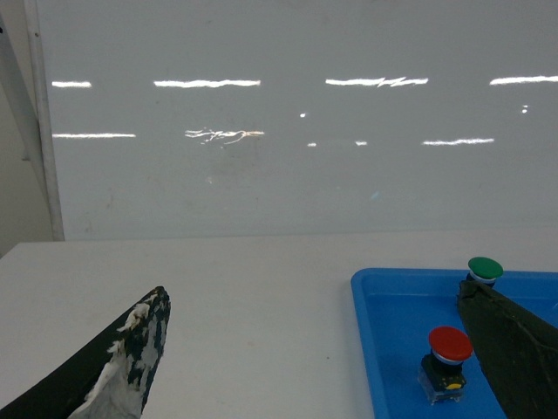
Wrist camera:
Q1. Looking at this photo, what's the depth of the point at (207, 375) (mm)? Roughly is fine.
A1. 387 mm

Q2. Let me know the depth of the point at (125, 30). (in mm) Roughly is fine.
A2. 557 mm

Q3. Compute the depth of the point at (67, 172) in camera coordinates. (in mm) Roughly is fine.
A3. 608 mm

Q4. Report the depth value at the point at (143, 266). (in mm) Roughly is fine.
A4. 557 mm

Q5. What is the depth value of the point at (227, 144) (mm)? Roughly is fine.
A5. 614 mm

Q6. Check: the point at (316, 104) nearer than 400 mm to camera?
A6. No

